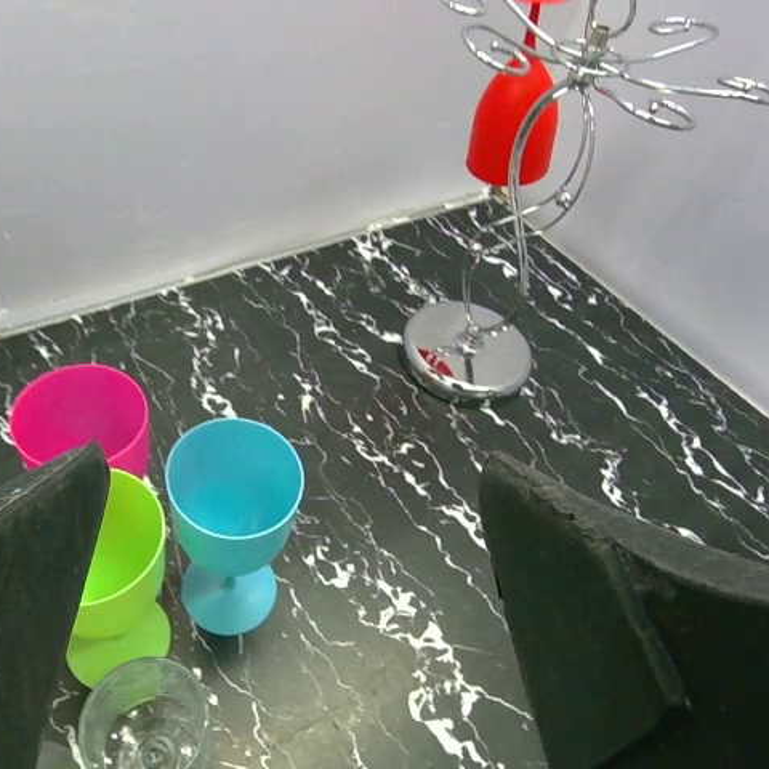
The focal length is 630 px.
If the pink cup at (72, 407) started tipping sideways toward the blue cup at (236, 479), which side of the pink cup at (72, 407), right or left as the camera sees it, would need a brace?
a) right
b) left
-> a
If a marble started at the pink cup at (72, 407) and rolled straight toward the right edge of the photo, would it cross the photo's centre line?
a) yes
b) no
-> a
